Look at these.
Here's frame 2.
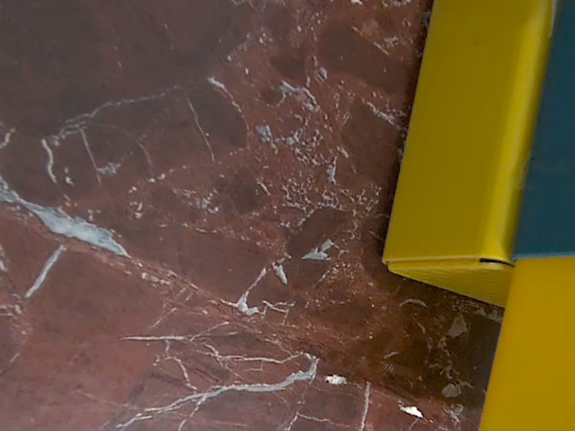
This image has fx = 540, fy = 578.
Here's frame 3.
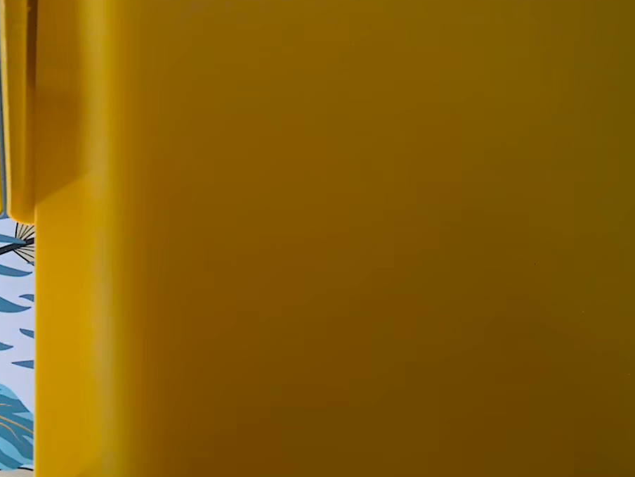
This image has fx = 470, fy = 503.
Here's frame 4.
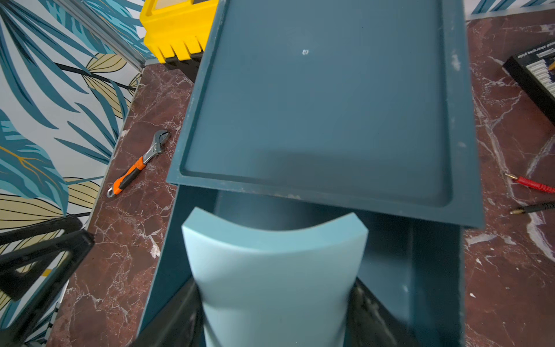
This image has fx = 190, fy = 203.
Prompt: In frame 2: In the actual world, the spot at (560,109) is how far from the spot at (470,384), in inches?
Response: approximately 5.9 in

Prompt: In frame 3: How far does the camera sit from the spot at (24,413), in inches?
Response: approximately 21.5 in

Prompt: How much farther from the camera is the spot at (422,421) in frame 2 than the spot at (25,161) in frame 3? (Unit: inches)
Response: 4.5 in

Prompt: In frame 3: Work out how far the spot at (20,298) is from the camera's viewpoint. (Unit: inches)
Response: approximately 24.0 in

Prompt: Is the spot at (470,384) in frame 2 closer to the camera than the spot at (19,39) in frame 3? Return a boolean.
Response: false

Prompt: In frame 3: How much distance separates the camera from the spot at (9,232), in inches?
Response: approximately 25.2 in

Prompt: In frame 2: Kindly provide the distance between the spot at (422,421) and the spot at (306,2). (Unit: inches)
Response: approximately 7.8 in

